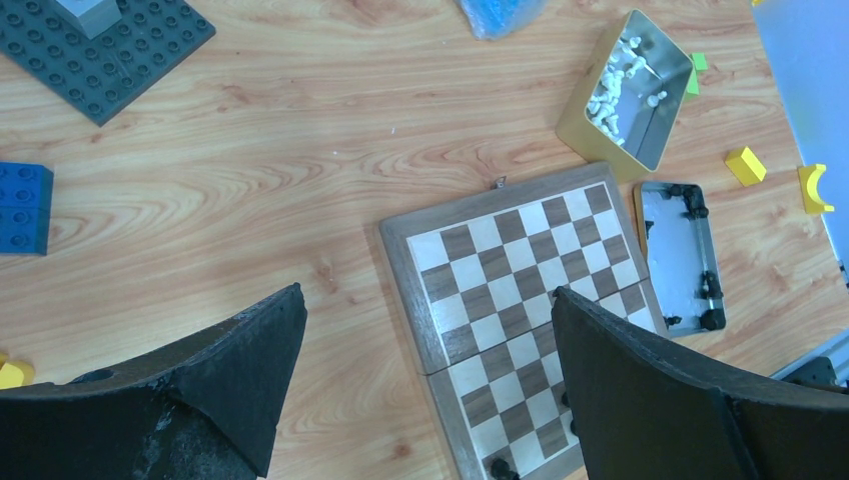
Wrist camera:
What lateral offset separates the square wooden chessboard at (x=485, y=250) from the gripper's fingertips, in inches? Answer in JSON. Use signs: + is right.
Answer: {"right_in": 2.0}
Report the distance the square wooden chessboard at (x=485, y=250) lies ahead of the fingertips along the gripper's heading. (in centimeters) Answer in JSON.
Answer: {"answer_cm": 18.0}
